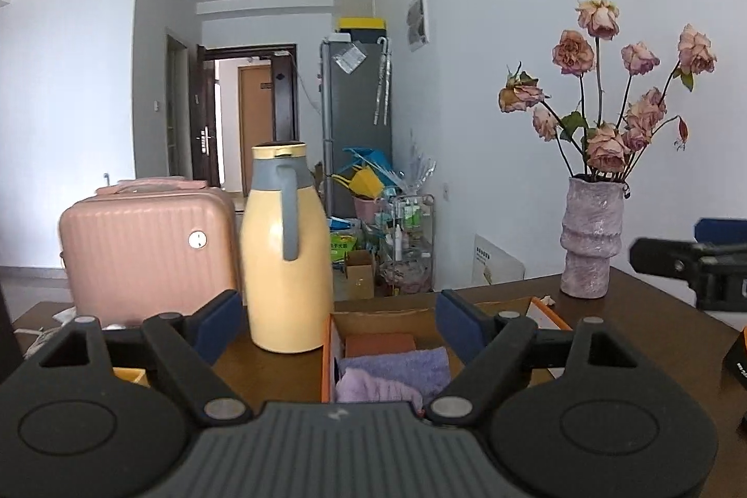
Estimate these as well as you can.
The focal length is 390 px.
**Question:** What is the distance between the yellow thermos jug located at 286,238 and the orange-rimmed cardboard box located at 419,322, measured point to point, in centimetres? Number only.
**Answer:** 23.5

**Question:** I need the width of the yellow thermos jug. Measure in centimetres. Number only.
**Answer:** 13.0

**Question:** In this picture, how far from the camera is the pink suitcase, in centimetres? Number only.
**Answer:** 54.0

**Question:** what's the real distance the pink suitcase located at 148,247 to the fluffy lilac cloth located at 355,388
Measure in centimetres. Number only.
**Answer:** 37.6

